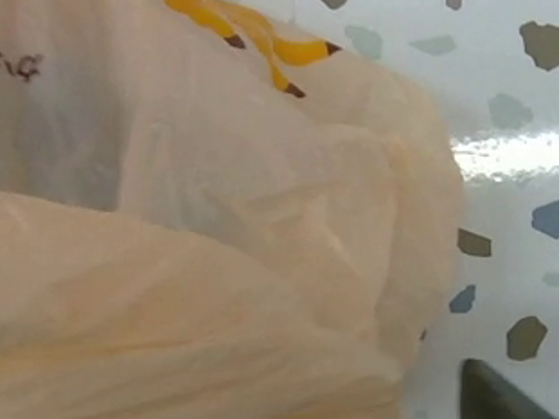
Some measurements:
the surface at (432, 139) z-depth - 9 inches
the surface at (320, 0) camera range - 10 inches
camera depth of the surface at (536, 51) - 9 inches
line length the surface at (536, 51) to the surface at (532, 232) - 2 inches
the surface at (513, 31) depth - 9 inches
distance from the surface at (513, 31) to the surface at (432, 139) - 2 inches
